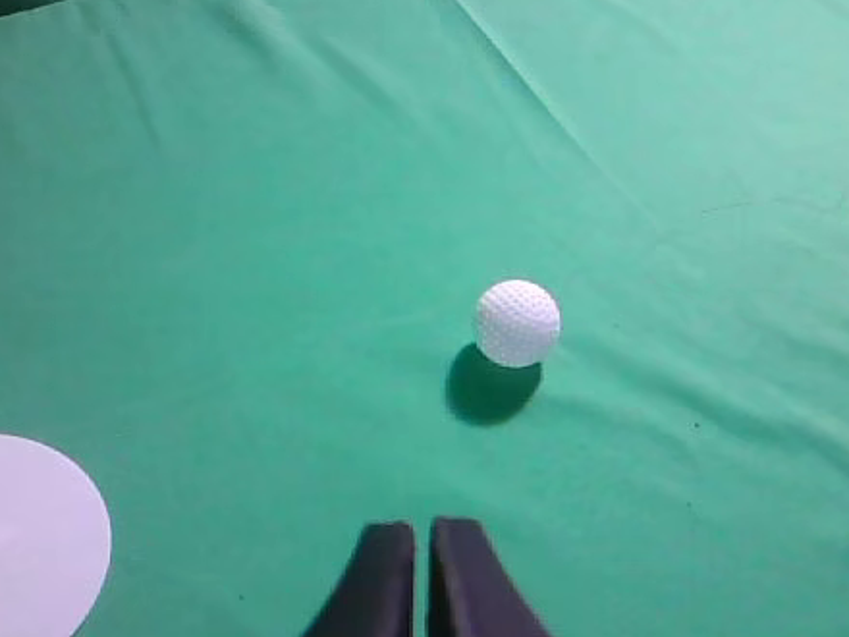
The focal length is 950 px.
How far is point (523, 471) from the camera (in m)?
0.41
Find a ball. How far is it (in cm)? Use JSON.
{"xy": [518, 313], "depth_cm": 41.5}
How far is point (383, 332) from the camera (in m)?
0.46
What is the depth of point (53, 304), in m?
0.48
